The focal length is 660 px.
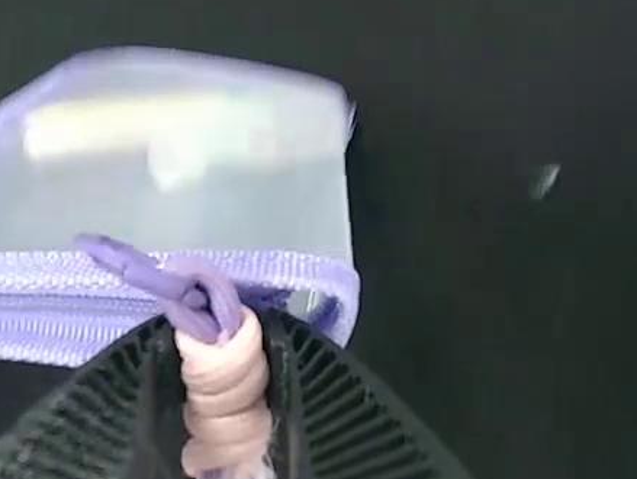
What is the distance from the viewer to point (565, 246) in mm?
319

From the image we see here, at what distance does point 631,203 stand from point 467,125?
0.09 m

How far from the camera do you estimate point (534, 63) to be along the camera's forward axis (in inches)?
12.86

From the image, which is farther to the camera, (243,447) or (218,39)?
(218,39)

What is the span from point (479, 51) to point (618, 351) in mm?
155

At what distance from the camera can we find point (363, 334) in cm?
30.3

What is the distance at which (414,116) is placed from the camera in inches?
12.47

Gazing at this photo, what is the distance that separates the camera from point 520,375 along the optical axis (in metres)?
0.31

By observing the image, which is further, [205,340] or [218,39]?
[218,39]

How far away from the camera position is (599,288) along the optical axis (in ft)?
1.05

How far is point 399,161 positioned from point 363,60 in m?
0.05

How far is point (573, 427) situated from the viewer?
12.28 inches

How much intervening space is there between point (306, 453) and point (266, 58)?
246 millimetres

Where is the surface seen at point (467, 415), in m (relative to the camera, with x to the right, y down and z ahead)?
(0.067, 0.079, 0.306)

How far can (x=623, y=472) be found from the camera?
0.31 metres

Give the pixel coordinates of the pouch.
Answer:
(173,185)

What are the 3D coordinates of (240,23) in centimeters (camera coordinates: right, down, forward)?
(-3.7, -10.3, 31.0)
